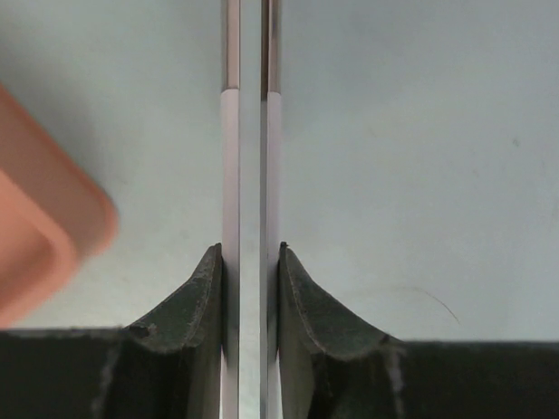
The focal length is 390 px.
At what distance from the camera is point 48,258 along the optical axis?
0.522 feet

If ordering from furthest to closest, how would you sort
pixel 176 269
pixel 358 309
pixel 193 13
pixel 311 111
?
pixel 358 309
pixel 176 269
pixel 311 111
pixel 193 13

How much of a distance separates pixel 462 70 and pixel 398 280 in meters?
0.108

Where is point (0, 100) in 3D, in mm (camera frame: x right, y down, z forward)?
(-115, -45, 152)

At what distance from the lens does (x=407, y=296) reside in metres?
0.218

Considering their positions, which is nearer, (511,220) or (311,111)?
(311,111)

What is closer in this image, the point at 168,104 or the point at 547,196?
the point at 168,104

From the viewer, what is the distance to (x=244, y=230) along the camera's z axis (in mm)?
191

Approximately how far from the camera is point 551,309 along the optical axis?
0.761 feet

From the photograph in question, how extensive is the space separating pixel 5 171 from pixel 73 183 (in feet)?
0.101

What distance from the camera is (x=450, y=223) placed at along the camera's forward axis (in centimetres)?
20.4

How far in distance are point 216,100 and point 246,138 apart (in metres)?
0.021

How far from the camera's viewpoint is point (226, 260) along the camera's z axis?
0.403ft

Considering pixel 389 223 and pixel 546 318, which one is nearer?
pixel 389 223

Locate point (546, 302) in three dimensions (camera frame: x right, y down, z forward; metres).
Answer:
(0.152, 0.053, 0.230)

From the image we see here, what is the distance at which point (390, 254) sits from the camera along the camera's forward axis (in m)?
0.207

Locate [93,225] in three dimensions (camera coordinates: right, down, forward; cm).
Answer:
(-8.1, 0.7, 16.6)

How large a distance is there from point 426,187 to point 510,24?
0.078 metres

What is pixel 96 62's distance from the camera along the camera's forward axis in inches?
6.22

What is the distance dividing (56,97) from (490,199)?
21.0 cm

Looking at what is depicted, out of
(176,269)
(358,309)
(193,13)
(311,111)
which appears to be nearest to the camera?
(193,13)

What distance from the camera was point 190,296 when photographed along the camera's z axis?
0.094 meters

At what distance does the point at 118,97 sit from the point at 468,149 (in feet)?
0.535
